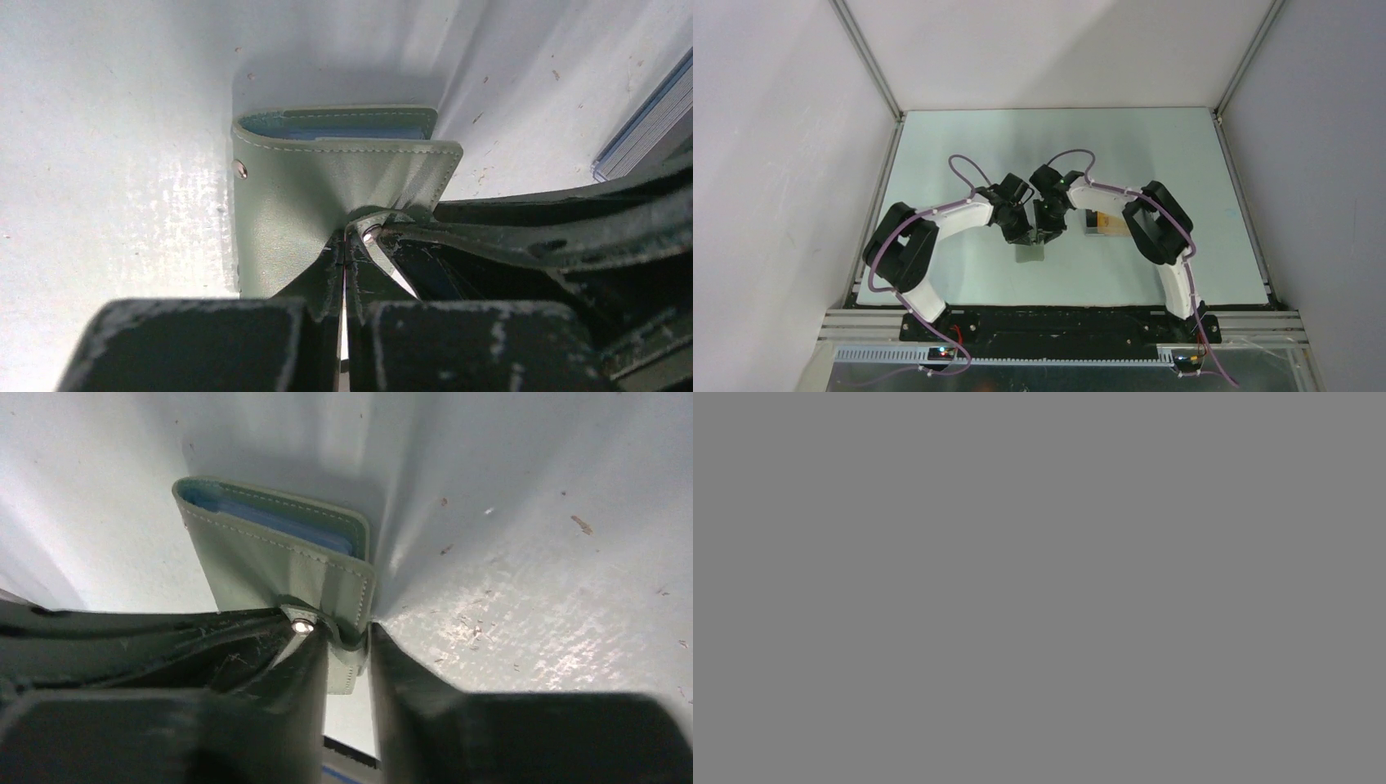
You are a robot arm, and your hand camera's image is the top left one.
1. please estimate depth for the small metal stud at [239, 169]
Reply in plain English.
The distance from the camera to the small metal stud at [239, 169] is 120 mm.
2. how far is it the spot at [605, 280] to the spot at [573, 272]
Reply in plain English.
The 3D distance between the spot at [605, 280] and the spot at [573, 272] comes to 7 mm.
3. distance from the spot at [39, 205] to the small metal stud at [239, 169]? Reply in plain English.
In the real scene, the spot at [39, 205] and the small metal stud at [239, 169] are separated by 61 mm, point to point.
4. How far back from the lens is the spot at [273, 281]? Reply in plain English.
The range from the camera to the spot at [273, 281] is 155 mm.
